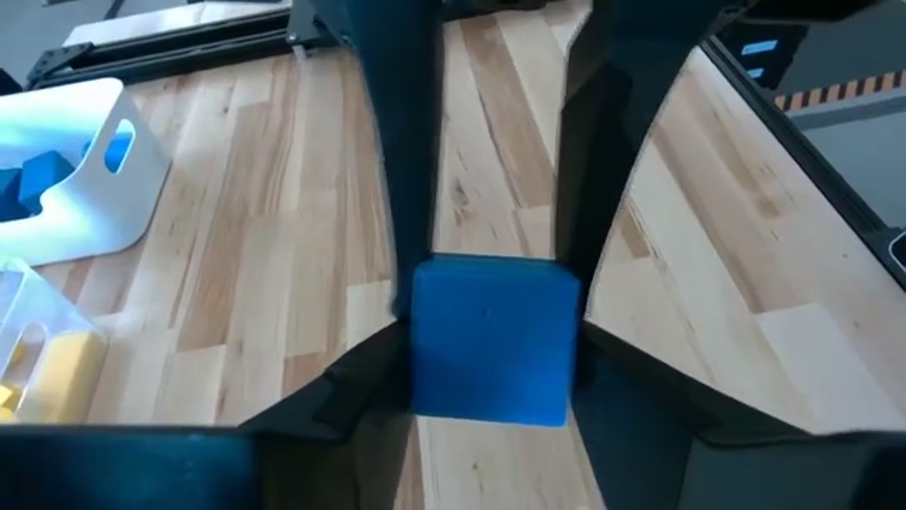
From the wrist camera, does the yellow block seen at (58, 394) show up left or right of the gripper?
I'd say left.
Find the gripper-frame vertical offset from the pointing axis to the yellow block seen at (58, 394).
It's 0.131 m down.
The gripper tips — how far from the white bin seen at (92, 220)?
That's about 0.389 m.
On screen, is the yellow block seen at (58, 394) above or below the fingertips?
The yellow block seen at (58, 394) appears below the fingertips in the photo.
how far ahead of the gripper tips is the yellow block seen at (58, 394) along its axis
Approximately 0.154 m.
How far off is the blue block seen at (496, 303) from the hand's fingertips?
About 0.022 m.
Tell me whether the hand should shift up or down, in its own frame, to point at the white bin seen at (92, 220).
It's down in the gripper's frame.
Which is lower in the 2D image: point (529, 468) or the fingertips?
Point (529, 468) is lower in the 2D image.
